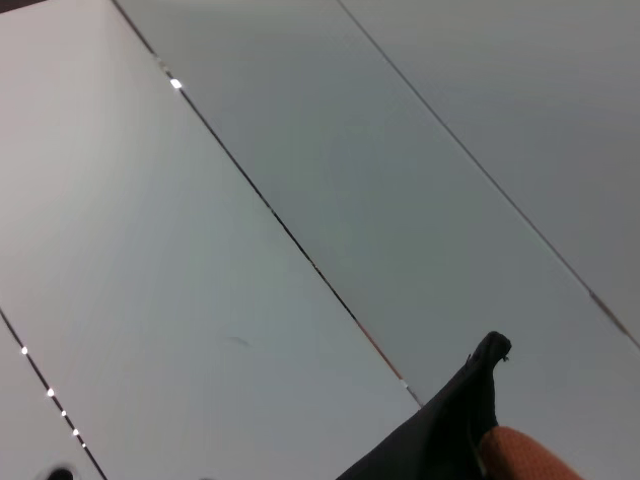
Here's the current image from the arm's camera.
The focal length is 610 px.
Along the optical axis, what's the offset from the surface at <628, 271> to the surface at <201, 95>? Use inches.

17.9 inches

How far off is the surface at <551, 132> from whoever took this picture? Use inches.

21.4 inches

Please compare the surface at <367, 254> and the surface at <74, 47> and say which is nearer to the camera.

The surface at <367, 254>

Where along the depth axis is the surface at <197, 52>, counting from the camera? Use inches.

37.2 inches

